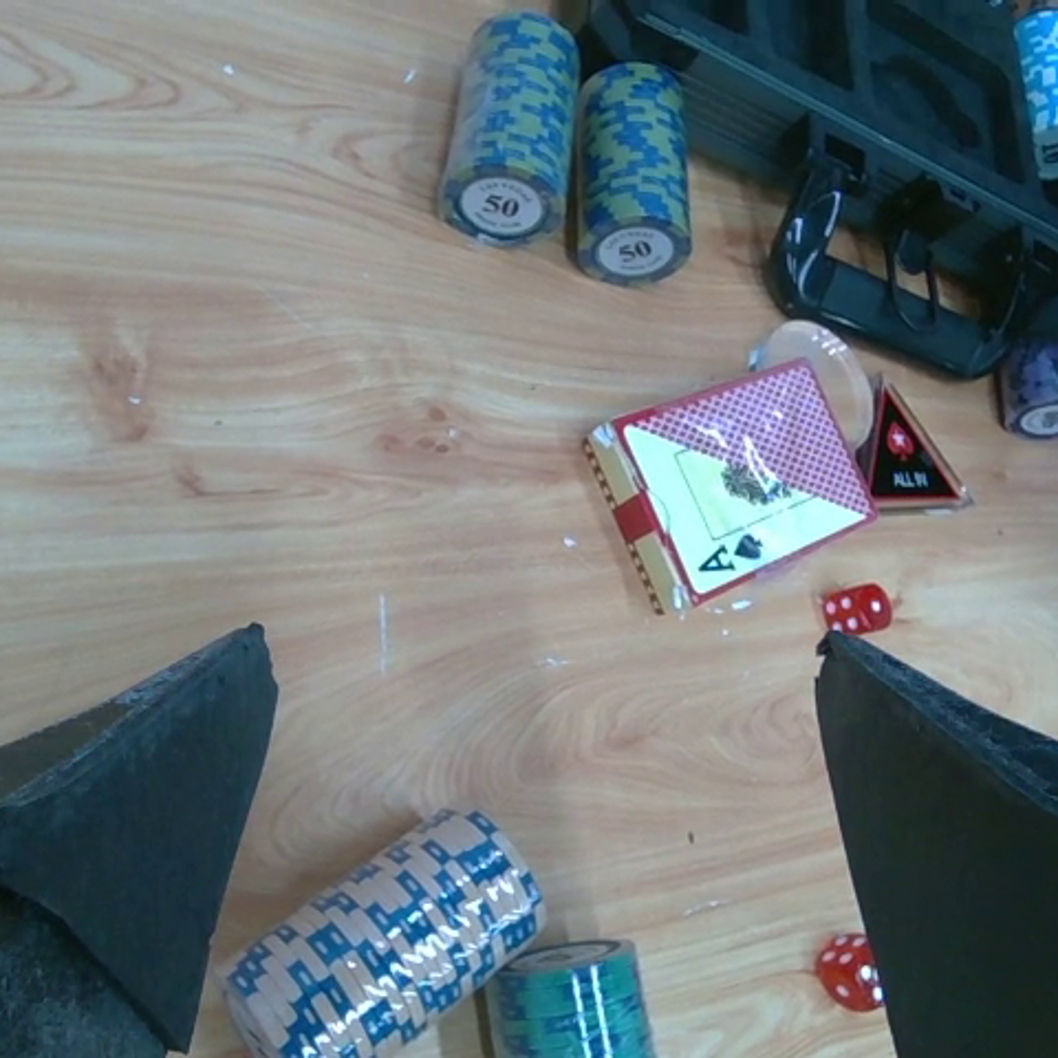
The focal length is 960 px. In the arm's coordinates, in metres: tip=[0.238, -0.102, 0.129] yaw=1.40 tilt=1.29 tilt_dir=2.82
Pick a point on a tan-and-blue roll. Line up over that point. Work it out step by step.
Tan-and-blue roll: pixel (635, 166)
Going straight down, the gripper lands at: (330, 753)
Offset right in the picture ≈ 0.076 m
Offset up in the picture ≈ 0.195 m
Picture right, in the arm's axes = (cos(yaw), sin(yaw)) = (cos(1.40), sin(1.40)) = (0.170, 0.985)
Picture up, in the arm's axes = (-sin(yaw), cos(yaw)) = (-0.985, 0.170)
Move = offset right × picture right + offset up × picture up = 0.076 × (0.170, 0.985) + 0.195 × (-0.985, 0.170) = (-0.179, 0.108) m
New position = tip + move = (0.238, -0.102) + (-0.179, 0.108) = (0.059, 0.006) m
Distance to move = √((-0.179)² + 0.108²) = 0.209 m
Lined up before the move (within 0.02 m)? 0.209 ≥ 0.02, so no
